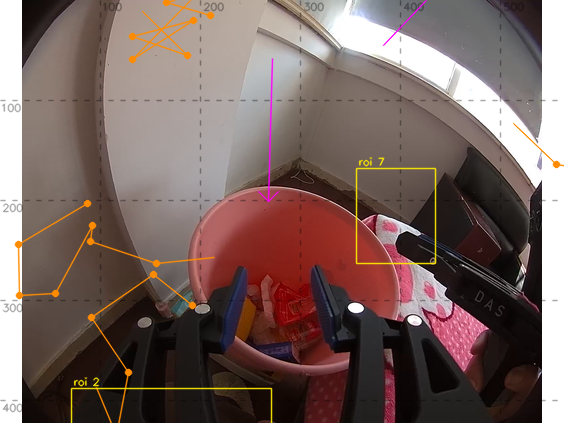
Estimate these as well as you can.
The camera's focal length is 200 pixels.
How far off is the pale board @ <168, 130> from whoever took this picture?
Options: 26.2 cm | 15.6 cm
26.2 cm
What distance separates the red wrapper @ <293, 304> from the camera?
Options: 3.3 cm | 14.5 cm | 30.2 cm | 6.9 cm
30.2 cm
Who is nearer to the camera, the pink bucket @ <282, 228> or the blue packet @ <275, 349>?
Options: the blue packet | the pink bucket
the blue packet
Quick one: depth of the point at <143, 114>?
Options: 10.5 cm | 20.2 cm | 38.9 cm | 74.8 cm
20.2 cm
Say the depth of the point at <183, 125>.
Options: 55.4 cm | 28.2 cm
28.2 cm
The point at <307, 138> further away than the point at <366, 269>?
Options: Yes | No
Yes
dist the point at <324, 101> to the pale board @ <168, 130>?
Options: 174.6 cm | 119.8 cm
119.8 cm
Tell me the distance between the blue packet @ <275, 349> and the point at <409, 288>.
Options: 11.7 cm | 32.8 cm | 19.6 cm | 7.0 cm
19.6 cm
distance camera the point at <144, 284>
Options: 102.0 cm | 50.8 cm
50.8 cm
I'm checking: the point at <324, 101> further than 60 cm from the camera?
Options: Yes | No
Yes
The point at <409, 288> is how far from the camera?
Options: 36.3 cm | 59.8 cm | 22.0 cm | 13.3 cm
22.0 cm
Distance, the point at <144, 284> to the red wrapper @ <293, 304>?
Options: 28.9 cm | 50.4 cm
50.4 cm
